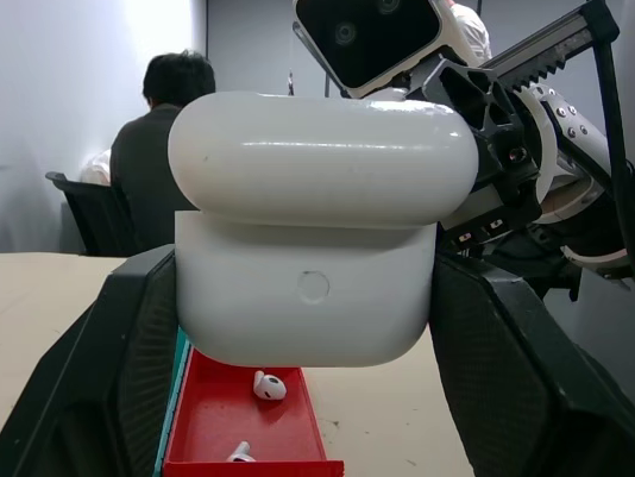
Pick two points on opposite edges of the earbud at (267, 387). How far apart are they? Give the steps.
Physical span ~ 2.3 cm
Opposite edges: (253, 382), (285, 394)
Span in pixels = sqrt((285 - 253)**2 + (394 - 382)**2) = 34 px
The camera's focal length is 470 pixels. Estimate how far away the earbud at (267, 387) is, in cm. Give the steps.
Distance = focal length * physical span / span in pixels = 470 * 2.3 / 34 = 31.8 cm
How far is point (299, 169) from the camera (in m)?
0.08
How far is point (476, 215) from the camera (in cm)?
14.3
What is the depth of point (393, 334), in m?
0.09
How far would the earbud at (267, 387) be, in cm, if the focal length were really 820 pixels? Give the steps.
Distance = focal length * physical span / span in pixels = 820 * 2.3 / 34 = 55.5 cm
